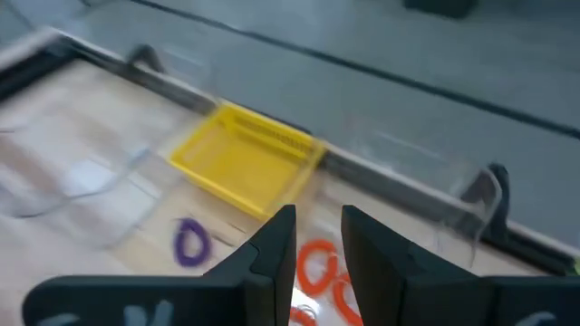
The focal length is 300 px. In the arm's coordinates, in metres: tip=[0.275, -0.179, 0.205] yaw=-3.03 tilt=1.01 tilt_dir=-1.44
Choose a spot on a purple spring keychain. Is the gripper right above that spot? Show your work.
Purple spring keychain: pixel (190, 225)
Going straight down, the gripper lands at: (307, 321)
Error right in the image ≈ -0.135 m
Error up in the image ≈ 0.102 m
Image right, in the arm's axes = (cos(yaw), sin(yaw)) = (cos(-3.03), sin(-3.03)) = (-0.994, -0.111)
Image up, in the arm's axes = (-sin(yaw), cos(yaw)) = (0.111, -0.994)
Move = error right × image right + error up × image up = -0.135 × (-0.994, -0.111) + 0.102 × (0.111, -0.994) = (0.146, -0.086) m
Target = tip + move = (0.275, -0.179) + (0.146, -0.086) = (0.421, -0.265) m
Distance to move = √(0.146² + (-0.086)²) = 0.169 m
Lined up (within 0.02 m)? 0.169 ≥ 0.02, so no
